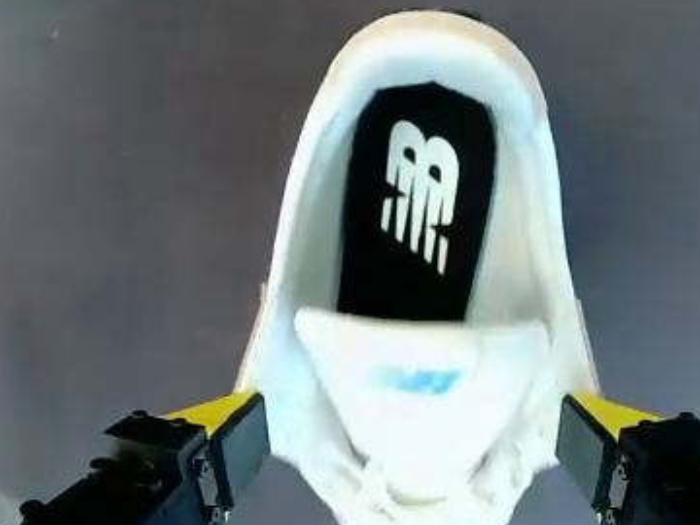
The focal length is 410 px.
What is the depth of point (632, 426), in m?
0.077
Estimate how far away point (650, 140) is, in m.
0.197
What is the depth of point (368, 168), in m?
0.163
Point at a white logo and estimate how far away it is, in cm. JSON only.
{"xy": [422, 168], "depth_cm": 16.0}
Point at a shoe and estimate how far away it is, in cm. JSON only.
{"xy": [419, 349], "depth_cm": 11.0}
